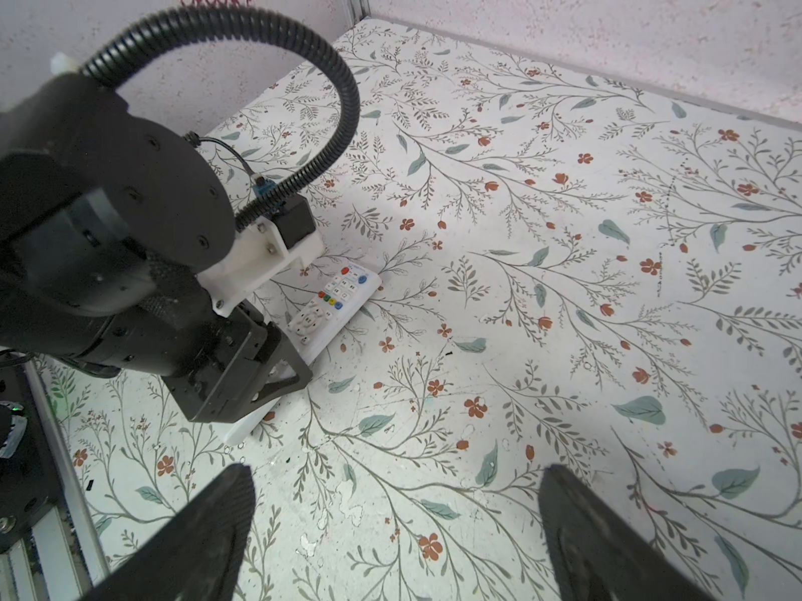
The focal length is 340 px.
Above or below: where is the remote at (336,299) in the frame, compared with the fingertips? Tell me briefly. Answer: In the frame, the remote at (336,299) is above the fingertips.
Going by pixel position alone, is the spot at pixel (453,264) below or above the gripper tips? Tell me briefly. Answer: In the picture, the spot at pixel (453,264) is above the gripper tips.
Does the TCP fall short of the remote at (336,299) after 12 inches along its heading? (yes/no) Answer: No
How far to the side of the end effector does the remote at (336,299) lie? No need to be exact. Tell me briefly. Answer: That's 2 inches to the left.
